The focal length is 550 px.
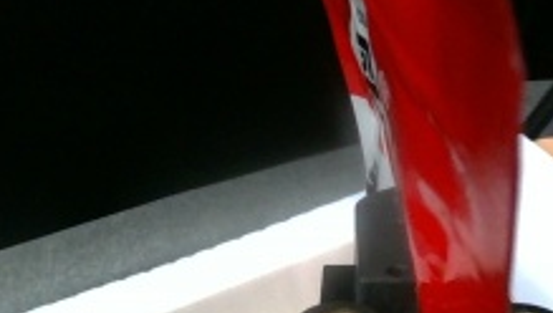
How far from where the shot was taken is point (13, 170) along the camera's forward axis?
3.860ft

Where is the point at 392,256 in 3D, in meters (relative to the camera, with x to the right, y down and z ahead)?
(0.018, 0.016, 0.084)

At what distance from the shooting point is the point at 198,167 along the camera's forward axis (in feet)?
4.15

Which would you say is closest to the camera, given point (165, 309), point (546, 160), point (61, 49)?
point (165, 309)

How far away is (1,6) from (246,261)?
0.82 metres

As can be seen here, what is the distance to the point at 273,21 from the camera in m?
1.12

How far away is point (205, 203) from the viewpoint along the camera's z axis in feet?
5.01

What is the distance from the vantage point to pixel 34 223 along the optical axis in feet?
4.13

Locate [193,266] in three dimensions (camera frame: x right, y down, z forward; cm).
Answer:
(-5.9, 8.0, 40.0)

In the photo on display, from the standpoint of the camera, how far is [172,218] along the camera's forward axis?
59.36 inches

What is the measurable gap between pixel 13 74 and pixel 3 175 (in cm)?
22.5

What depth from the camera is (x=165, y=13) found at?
3.519ft

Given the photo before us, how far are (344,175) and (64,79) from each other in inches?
28.09

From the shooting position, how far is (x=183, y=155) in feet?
4.06

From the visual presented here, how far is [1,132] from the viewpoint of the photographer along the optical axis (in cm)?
112.7

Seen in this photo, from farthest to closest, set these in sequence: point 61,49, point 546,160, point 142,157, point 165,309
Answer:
point 142,157 > point 61,49 > point 546,160 > point 165,309

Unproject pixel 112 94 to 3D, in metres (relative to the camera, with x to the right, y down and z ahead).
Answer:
(-0.313, -0.117, 1.134)

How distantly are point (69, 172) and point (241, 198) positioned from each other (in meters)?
0.46

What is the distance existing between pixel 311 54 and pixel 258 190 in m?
0.48

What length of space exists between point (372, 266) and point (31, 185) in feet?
4.05

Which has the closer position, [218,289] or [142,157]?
[218,289]

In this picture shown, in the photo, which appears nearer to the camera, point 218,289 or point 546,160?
point 218,289
